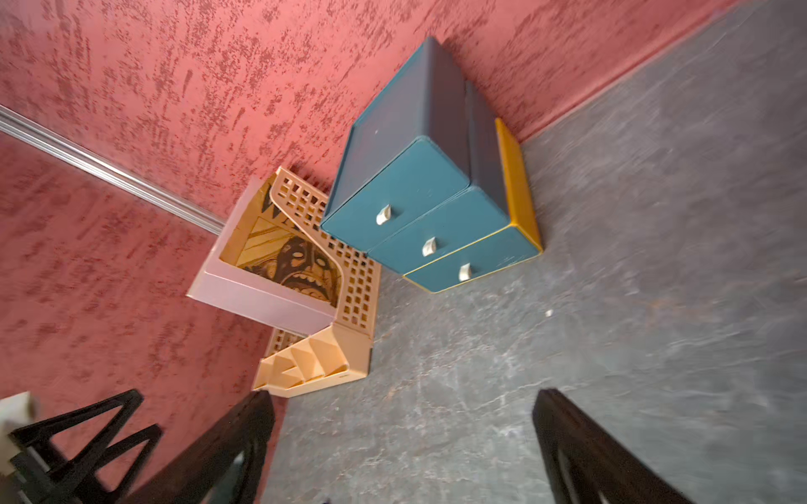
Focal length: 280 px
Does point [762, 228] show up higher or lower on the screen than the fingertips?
higher
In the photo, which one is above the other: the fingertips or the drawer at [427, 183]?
the drawer at [427, 183]
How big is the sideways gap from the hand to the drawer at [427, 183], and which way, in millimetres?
right: 28mm
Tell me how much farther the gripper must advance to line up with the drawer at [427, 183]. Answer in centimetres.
22.1cm
